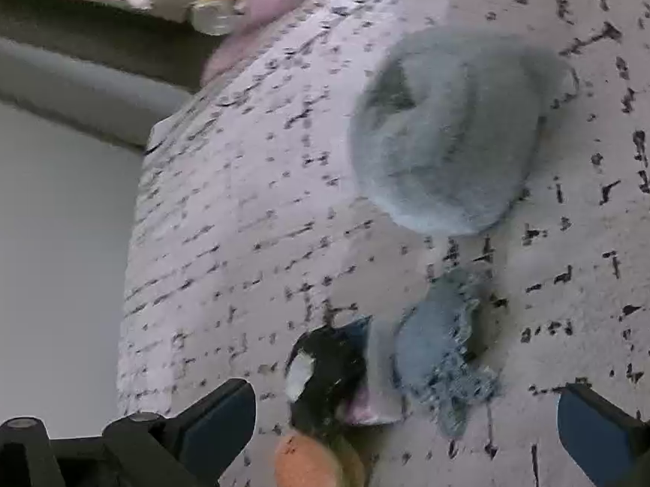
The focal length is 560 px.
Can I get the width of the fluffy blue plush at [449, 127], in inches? ~3.0 inches.
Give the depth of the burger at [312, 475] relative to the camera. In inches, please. ~9.8 inches.
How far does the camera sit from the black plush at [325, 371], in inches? ~9.7 inches.
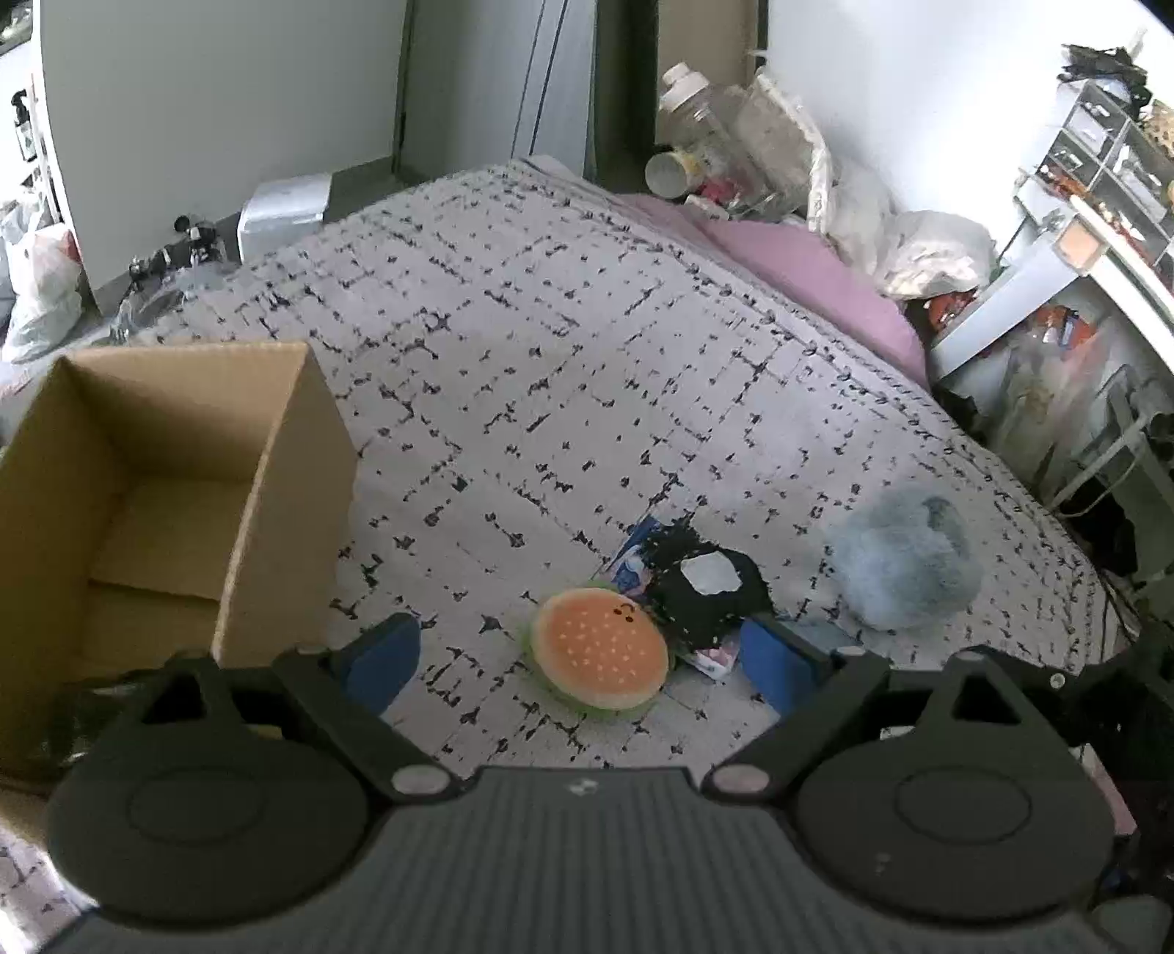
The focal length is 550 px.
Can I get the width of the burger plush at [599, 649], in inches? ~2.3 inches.
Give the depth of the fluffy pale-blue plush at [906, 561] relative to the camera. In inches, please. ~8.9 inches.
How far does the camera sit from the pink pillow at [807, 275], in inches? ~18.3 inches.
